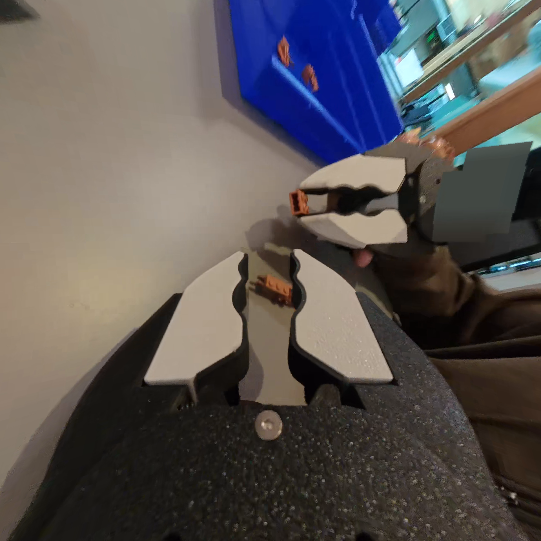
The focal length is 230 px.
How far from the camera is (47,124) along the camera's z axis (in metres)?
0.12

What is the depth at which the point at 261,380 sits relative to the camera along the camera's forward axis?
0.16m

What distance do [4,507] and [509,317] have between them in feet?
1.45

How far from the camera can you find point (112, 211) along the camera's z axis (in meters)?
0.12

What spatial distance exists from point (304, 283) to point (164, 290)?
0.269 ft

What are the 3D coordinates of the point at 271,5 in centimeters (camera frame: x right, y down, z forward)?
(0.1, -24.0, 20.6)

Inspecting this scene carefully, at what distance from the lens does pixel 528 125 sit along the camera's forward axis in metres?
3.48

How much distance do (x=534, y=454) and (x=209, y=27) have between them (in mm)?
521

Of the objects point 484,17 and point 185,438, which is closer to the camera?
point 185,438

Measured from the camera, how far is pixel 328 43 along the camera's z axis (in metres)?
0.41

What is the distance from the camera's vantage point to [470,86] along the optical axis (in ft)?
14.52

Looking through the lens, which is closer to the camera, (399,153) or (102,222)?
(102,222)

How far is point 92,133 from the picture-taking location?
12.9 centimetres

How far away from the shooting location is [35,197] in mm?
104

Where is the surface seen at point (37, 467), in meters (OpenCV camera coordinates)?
(-0.083, 0.071, 0.081)

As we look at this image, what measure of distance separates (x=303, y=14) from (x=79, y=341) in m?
0.57

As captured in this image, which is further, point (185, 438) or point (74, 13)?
point (74, 13)
